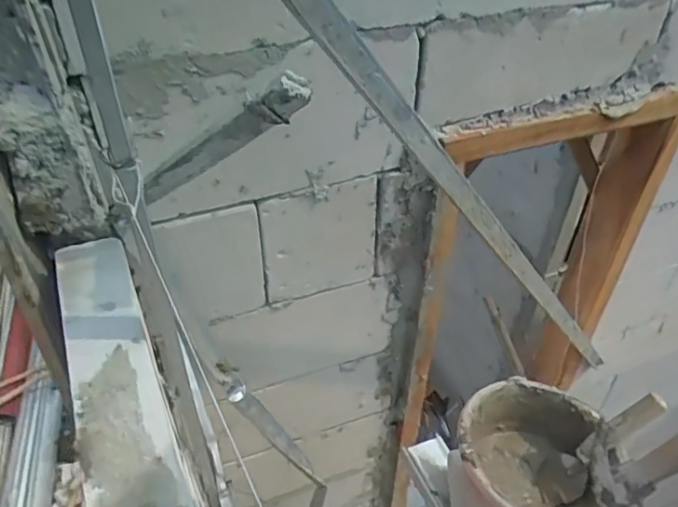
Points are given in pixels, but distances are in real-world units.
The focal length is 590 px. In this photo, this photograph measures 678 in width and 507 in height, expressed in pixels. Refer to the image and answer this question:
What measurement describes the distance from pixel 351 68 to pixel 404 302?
0.57 metres

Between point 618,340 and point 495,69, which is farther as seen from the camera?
point 618,340

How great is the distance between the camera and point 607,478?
58.5cm

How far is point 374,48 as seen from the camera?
2.394ft

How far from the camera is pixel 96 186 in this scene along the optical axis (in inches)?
26.72

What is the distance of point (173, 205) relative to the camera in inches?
29.59

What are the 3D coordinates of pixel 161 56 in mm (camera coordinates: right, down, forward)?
(-187, -208, 631)

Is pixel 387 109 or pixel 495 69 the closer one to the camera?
pixel 387 109

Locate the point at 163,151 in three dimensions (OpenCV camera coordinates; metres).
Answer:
(-0.205, -0.119, 0.697)

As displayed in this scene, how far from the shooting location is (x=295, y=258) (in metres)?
0.89

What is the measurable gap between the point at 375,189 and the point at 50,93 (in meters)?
0.44

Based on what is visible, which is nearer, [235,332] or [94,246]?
[94,246]

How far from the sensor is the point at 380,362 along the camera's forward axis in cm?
115.9

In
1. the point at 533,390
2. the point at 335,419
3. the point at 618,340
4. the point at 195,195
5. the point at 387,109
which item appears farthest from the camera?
the point at 618,340

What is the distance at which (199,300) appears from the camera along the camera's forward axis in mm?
885

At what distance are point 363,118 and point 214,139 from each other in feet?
0.99

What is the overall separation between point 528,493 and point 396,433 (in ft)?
1.64

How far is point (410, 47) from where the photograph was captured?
750mm

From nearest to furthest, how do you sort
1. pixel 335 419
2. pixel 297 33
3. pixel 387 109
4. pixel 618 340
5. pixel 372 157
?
pixel 387 109, pixel 297 33, pixel 372 157, pixel 335 419, pixel 618 340

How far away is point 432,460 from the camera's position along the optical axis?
109.0cm

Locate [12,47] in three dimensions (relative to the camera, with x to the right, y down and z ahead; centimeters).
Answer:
(-30.4, -19.2, 56.1)

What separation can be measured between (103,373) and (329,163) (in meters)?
0.41

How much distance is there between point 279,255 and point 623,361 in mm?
1182
